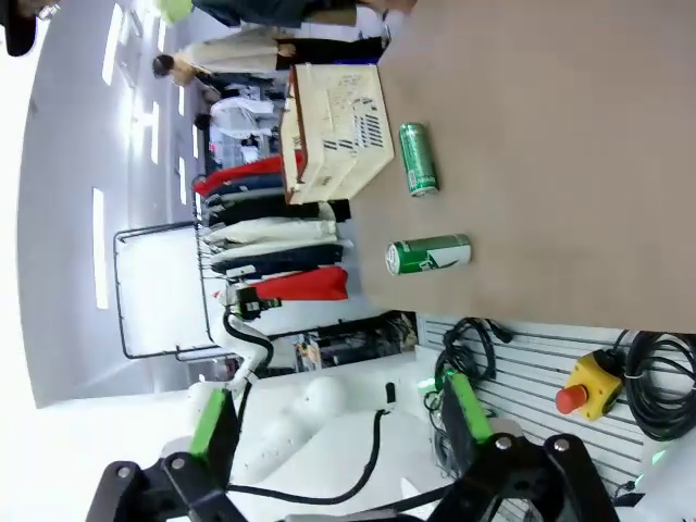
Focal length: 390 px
Ignore everything else; how wide is the can seen at (424, 255)?
1) 0.047 m
2) 0.098 m
=> 1) 0.047 m
In this picture, how far from the camera is the basket?
1) 0.110 m
2) 0.418 m
3) 0.215 m
4) 0.815 m
=> 4) 0.815 m
Along whichever side is longest, how long is the can seen at (424, 255)?
1) 0.137 m
2) 0.070 m
3) 0.036 m
=> 1) 0.137 m
